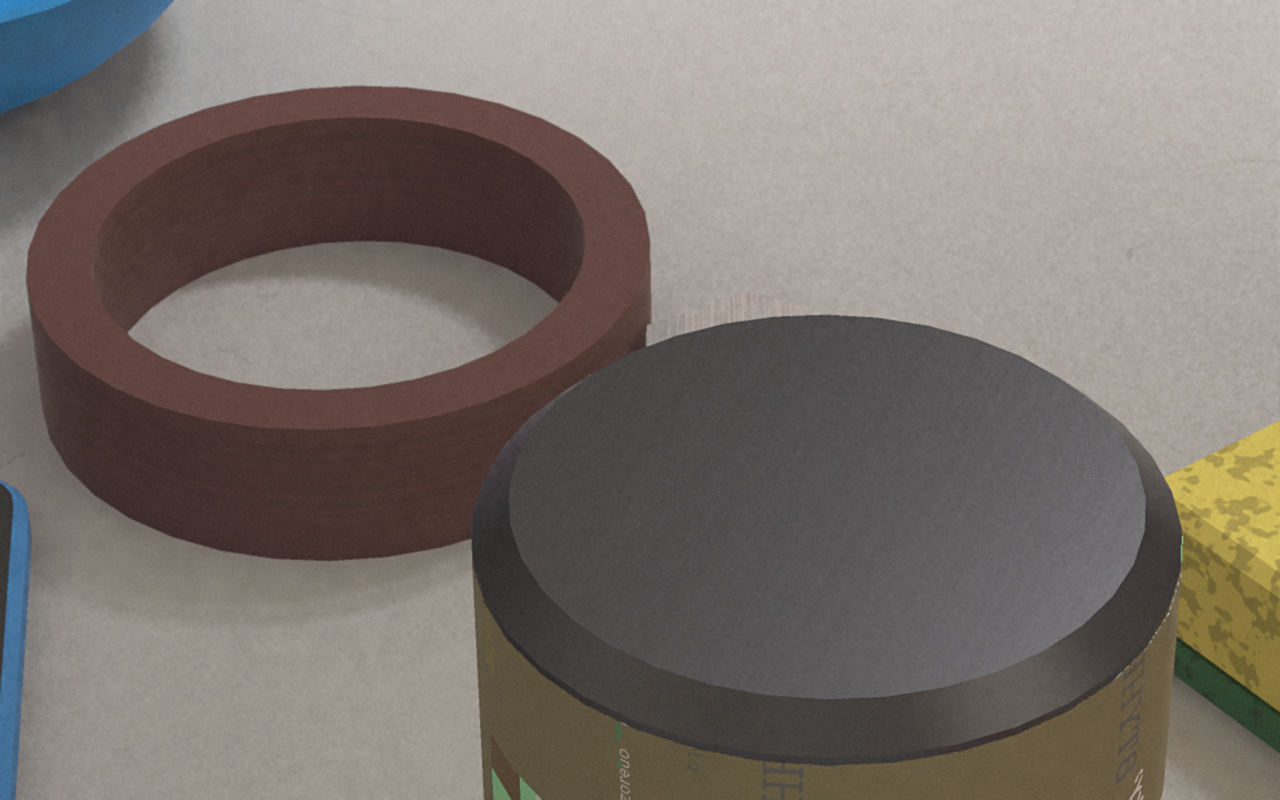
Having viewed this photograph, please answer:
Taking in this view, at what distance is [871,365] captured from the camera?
1.388ft

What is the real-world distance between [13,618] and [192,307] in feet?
0.298

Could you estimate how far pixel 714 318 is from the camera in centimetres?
59.5

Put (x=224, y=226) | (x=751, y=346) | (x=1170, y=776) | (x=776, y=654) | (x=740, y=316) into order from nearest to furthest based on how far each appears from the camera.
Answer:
(x=776, y=654)
(x=751, y=346)
(x=1170, y=776)
(x=740, y=316)
(x=224, y=226)

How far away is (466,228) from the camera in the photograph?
0.638 metres

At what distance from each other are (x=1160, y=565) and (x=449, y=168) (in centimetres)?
25.6

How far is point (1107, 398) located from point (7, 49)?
0.186 metres

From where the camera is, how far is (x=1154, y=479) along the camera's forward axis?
16.09 inches

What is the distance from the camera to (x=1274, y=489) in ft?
1.769

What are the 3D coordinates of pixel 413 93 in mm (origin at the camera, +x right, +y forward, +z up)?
(-37, 637, 50)

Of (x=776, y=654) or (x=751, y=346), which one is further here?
(x=751, y=346)

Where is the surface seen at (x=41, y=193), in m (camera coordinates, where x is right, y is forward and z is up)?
(-0.101, 0.659, 0.035)

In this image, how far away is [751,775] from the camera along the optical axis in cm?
37.9

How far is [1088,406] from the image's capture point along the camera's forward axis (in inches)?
16.39

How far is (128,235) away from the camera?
0.617m

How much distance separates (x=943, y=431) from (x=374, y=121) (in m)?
0.236

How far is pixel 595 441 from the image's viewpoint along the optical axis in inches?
16.24

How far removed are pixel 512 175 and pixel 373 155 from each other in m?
0.025

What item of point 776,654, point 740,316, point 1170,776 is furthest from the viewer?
point 740,316

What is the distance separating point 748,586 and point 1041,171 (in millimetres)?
280

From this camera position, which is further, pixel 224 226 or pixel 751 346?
pixel 224 226

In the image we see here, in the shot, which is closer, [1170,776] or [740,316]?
[1170,776]

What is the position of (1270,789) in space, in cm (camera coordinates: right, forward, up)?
(8.6, 53.1, -5.3)
